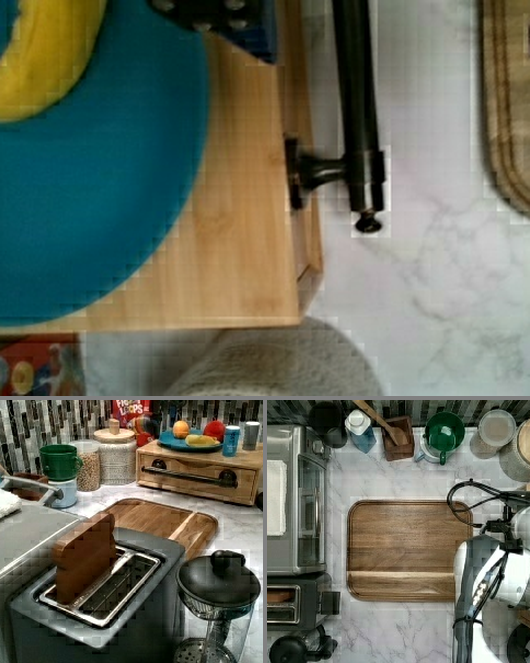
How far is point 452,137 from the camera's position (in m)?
0.366

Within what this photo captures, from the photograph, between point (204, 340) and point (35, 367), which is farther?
point (204, 340)

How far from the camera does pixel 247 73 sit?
10.47 inches

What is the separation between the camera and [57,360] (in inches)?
15.88

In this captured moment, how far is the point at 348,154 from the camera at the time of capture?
0.298 m

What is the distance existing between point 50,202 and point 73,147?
0.110 feet

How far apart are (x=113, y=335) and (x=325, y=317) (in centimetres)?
18.0

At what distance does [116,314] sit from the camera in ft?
0.951

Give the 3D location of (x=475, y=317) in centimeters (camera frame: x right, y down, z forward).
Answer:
(15.7, 8.9, 37.2)

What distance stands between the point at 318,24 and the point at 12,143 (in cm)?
22.5

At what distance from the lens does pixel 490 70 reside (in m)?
0.344

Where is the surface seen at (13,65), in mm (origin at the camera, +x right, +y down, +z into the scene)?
(-119, -64, 253)

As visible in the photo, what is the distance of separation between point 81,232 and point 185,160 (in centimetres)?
7.7

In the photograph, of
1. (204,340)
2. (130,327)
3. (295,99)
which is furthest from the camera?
(204,340)

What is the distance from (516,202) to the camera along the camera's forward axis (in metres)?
0.343

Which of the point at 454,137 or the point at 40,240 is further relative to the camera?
the point at 454,137

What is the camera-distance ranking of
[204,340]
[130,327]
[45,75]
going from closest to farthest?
1. [45,75]
2. [130,327]
3. [204,340]

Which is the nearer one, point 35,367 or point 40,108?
point 40,108

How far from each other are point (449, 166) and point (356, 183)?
11.0cm

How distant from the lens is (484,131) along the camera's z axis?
0.360 meters

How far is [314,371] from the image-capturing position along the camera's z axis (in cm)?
31.6

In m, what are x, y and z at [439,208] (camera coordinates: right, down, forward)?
(0.130, 0.008, 0.372)

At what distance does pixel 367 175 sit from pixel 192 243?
106 mm
